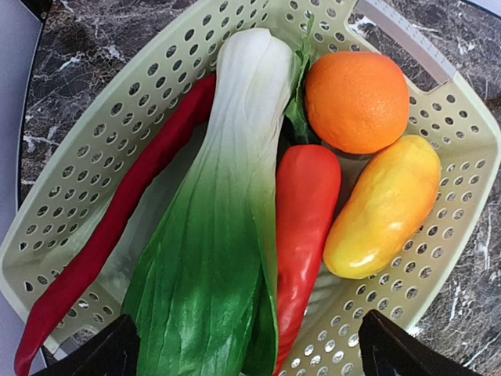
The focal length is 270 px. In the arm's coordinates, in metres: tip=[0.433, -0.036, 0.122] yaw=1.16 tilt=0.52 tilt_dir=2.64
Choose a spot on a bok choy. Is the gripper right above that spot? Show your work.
Bok choy: pixel (200, 301)
Where the gripper would land: (246, 306)
Error right in the image ≈ -0.023 m
Error up in the image ≈ 0.002 m
Image right, in the arm's axes = (cos(yaw), sin(yaw)) = (cos(1.16), sin(1.16)) = (0.399, 0.917)
Image up, in the arm's axes = (-sin(yaw), cos(yaw)) = (-0.917, 0.399)
Move = error right × image right + error up × image up = -0.023 × (0.399, 0.917) + 0.002 × (-0.917, 0.399) = (-0.011, -0.020) m
Goal = tip + move = (0.433, -0.036) + (-0.011, -0.020) = (0.422, -0.056) m
Distance to move = √((-0.011)² + (-0.020)²) = 0.023 m
Lined up (within 0.02 m)? 0.023 ≥ 0.02, so no
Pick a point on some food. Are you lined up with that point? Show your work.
Food: pixel (357, 92)
Where the gripper would land: (246, 306)
Error right in the image ≈ 0.065 m
Error up in the image ≈ 0.112 m
Image right, in the arm's axes = (cos(yaw), sin(yaw)) = (cos(1.16), sin(1.16)) = (0.399, 0.917)
Image up, in the arm's axes = (-sin(yaw), cos(yaw)) = (-0.917, 0.399)
Move = error right × image right + error up × image up = 0.065 × (0.399, 0.917) + 0.112 × (-0.917, 0.399) = (-0.077, 0.104) m
Goal = tip + move = (0.433, -0.036) + (-0.077, 0.104) = (0.356, 0.068) m
Distance to move = √((-0.077)² + 0.104²) = 0.129 m
Lined up (within 0.02 m)? 0.129 ≥ 0.02, so no
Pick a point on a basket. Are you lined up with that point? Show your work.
Basket: pixel (66, 203)
Where the gripper would land: (246, 306)
Error right in the image ≈ -0.112 m
Error up in the image ≈ 0.052 m
Image right, in the arm's axes = (cos(yaw), sin(yaw)) = (cos(1.16), sin(1.16)) = (0.399, 0.917)
Image up, in the arm's axes = (-sin(yaw), cos(yaw)) = (-0.917, 0.399)
Move = error right × image right + error up × image up = -0.112 × (0.399, 0.917) + 0.052 × (-0.917, 0.399) = (-0.092, -0.082) m
Goal = tip + move = (0.433, -0.036) + (-0.092, -0.082) = (0.341, -0.118) m
Distance to move = √((-0.092)² + (-0.082)²) = 0.123 m
Lined up (within 0.02 m)? 0.123 ≥ 0.02, so no
